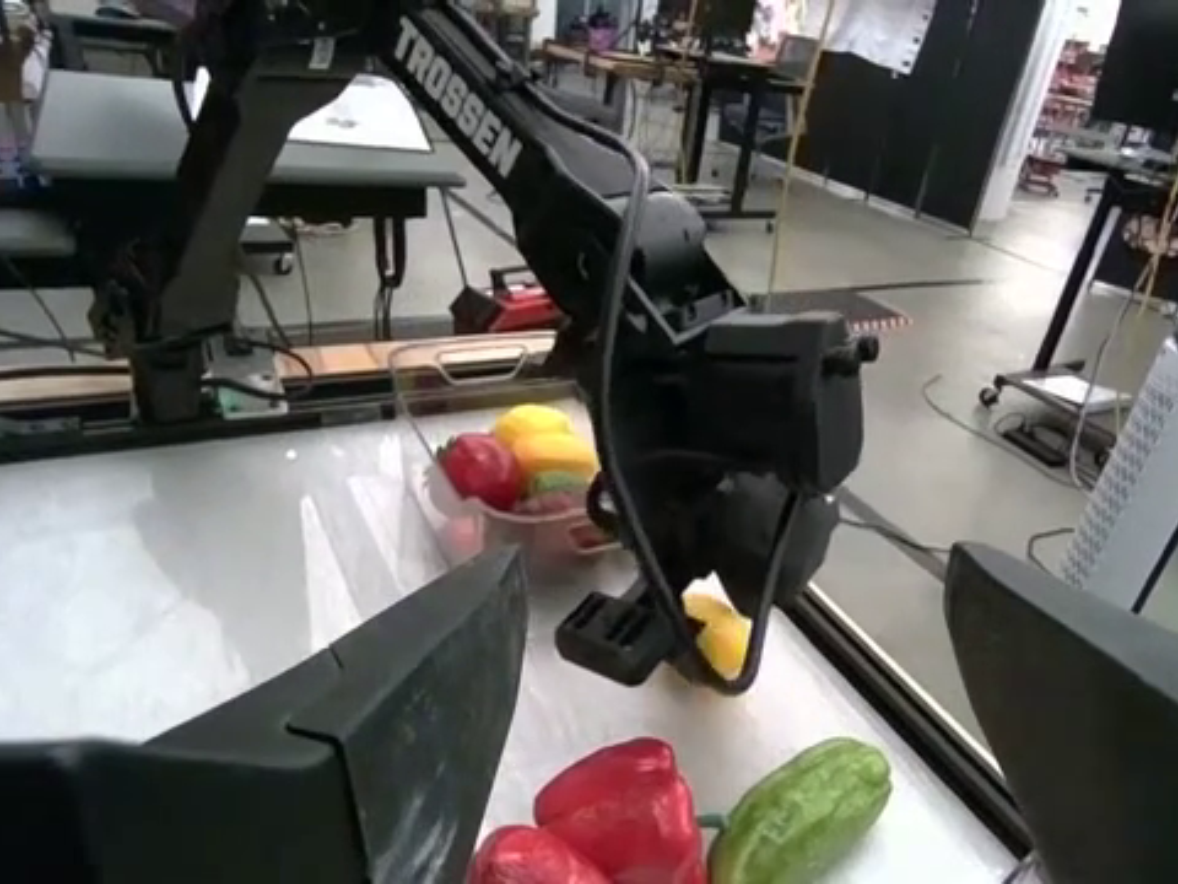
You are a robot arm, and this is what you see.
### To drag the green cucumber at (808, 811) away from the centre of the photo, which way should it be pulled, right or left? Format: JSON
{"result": "right"}

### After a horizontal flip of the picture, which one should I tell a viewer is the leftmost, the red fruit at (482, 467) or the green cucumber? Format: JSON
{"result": "the green cucumber"}

